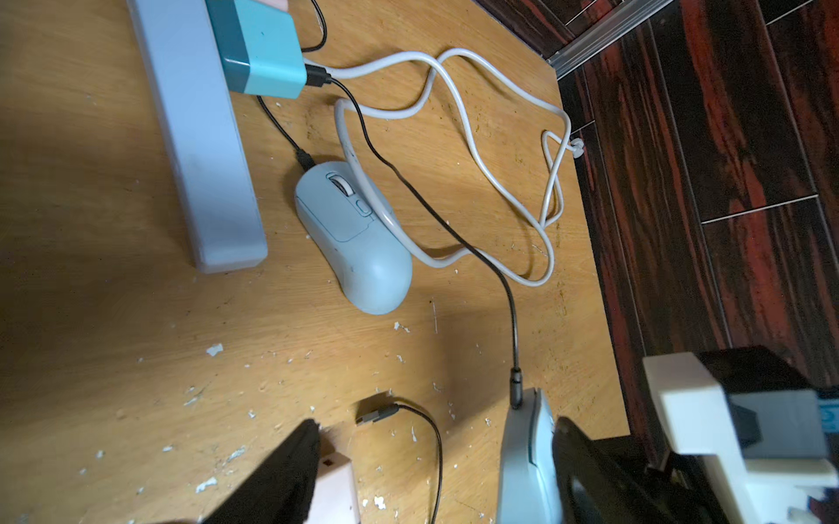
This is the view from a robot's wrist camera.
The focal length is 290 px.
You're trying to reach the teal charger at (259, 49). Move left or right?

left

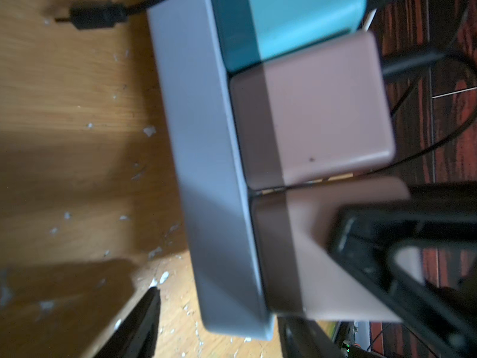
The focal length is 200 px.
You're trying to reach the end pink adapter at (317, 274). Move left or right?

right

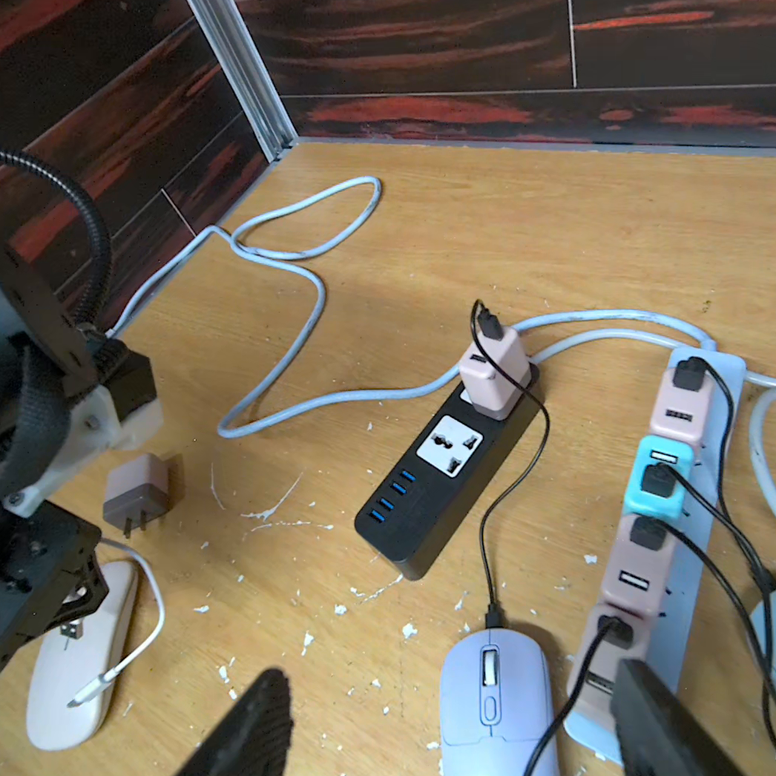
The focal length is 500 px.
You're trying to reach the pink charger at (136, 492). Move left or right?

left

